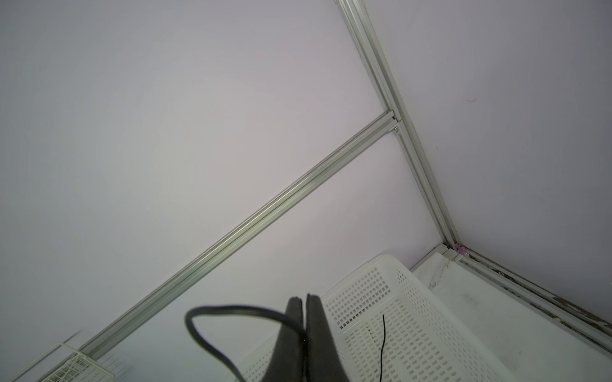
Input: What's the z-distance of the spot at (536, 299) from the camera? Measure in millimeters.
Output: 425 mm.
Input: What's the z-distance of the spot at (122, 265) from the camera? Measure in millimeters.
Output: 426 mm.
Input: What's the z-distance of the spot at (375, 17) from the camera? Measure in millimeters.
Output: 406 mm.
Input: What's the z-distance of the spot at (91, 21) from the camera? Measure in millimeters.
Output: 337 mm.
Input: What's the z-distance of the spot at (393, 277) from the camera? Measure in millimeters.
Output: 547 mm.
Input: What's the z-distance of the spot at (194, 93) from the camera? Measure in millimeters.
Output: 396 mm.
Input: Compute the norm of the vector from the spot at (194, 93) to the spot at (122, 265). Measure in millimeters.
Output: 349 mm.
Input: How far away does the spot at (376, 222) sit from the point where this was shot? Measure in millimeters.
Output: 566 mm.
